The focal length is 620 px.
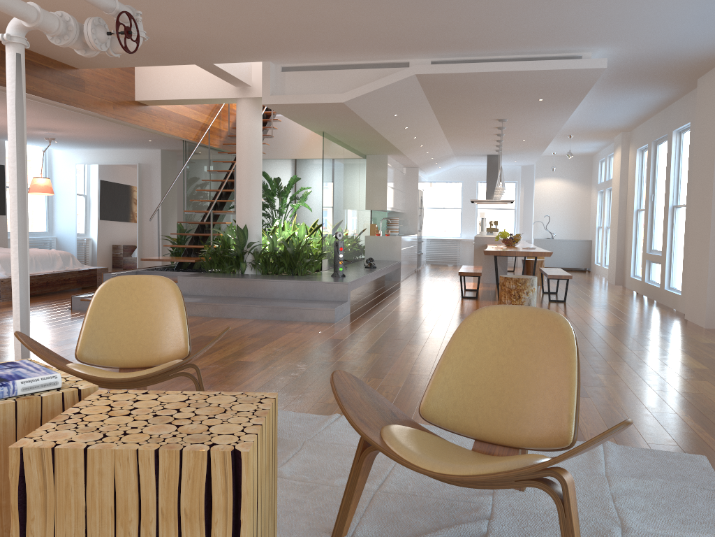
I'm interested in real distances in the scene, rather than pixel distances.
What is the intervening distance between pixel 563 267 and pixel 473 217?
2630 mm

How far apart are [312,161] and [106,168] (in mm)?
3877

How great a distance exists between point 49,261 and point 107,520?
8401 millimetres

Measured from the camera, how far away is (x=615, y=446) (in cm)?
292

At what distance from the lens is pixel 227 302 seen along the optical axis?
677cm

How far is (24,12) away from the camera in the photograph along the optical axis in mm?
3613

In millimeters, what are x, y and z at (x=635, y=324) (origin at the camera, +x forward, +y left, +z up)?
(6640, -2984, -603)

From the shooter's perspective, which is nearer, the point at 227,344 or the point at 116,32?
the point at 116,32

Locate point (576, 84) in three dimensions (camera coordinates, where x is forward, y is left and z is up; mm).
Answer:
(6493, -2295, 1929)

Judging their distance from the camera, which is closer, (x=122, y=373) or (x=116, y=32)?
(x=122, y=373)

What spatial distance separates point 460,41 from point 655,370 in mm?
3283

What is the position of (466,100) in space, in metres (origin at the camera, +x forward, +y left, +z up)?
(7.42, -1.30, 2.01)

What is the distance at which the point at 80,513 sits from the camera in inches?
55.8

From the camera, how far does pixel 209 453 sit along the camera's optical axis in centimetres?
142

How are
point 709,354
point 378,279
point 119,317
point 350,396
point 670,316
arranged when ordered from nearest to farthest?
point 350,396, point 119,317, point 709,354, point 670,316, point 378,279

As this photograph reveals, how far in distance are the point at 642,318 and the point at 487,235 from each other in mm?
5014

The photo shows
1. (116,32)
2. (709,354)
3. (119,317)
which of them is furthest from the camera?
(709,354)

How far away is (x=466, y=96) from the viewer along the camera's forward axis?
7.22 meters

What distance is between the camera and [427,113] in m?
8.21

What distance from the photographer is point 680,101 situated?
7.98 meters

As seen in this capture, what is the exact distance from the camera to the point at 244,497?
4.63 ft

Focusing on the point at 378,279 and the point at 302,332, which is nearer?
the point at 302,332

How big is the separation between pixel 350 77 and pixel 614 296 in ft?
18.0
